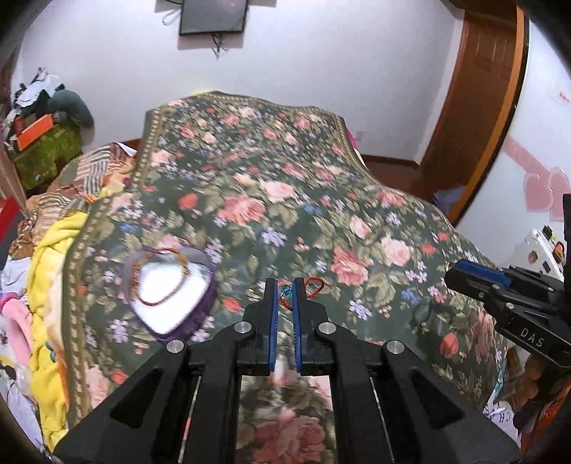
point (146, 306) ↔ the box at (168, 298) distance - 0.025 metres.
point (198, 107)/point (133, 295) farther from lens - Point (198, 107).
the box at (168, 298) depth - 0.181 metres.
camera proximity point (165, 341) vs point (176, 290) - Point (165, 341).
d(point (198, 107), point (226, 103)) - 0.125 metres.
